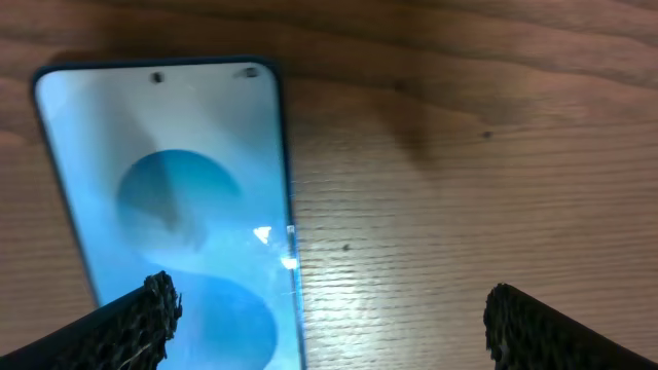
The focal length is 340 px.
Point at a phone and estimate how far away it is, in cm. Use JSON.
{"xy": [162, 128], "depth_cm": 10.8}
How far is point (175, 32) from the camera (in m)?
0.108
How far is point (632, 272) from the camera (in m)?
0.161
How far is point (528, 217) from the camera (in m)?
0.145
